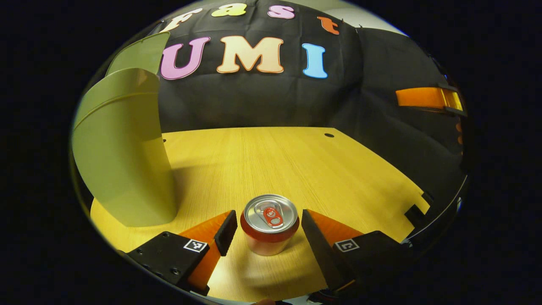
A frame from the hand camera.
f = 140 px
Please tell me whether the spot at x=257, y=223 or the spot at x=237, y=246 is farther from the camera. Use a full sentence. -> Of the spot at x=257, y=223 and the spot at x=237, y=246, the one with the larger depth is the spot at x=237, y=246.
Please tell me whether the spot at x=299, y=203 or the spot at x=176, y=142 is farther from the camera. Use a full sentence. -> Of the spot at x=299, y=203 and the spot at x=176, y=142, the one with the larger depth is the spot at x=176, y=142.
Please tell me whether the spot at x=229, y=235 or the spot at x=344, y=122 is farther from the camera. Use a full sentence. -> Of the spot at x=229, y=235 and the spot at x=344, y=122, the one with the larger depth is the spot at x=344, y=122.
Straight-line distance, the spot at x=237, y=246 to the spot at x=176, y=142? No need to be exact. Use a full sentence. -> A string stretched from the spot at x=237, y=246 to the spot at x=176, y=142 would measure 49 cm.
